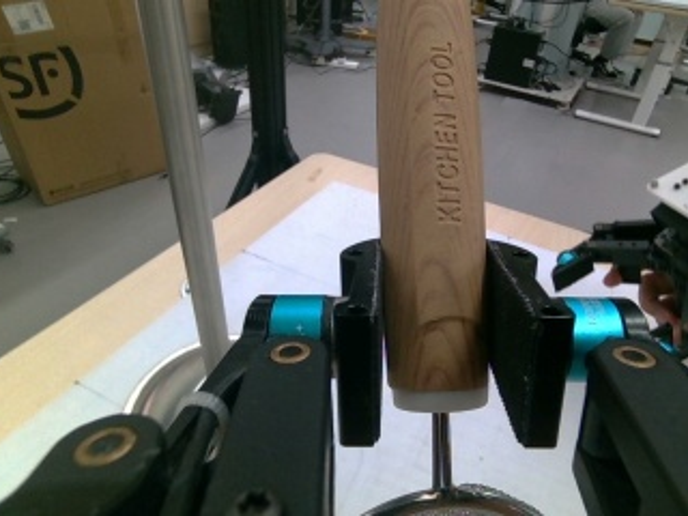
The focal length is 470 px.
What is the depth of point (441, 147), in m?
0.10
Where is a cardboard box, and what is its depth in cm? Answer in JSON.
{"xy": [59, 61], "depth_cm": 149.6}
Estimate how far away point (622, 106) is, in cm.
328.9
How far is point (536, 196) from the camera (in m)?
2.10
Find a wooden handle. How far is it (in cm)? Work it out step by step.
Pixel: (428, 123)
Opposite edges: (382, 207), (483, 203)
Apparent size = √((483 − 382)² + (207 − 203)²) = 101 px
Physical size ≈ 2.1 cm
Depth = focal length × physical size / apparent size = 470 × 2.1 / 101 = 9.8 cm
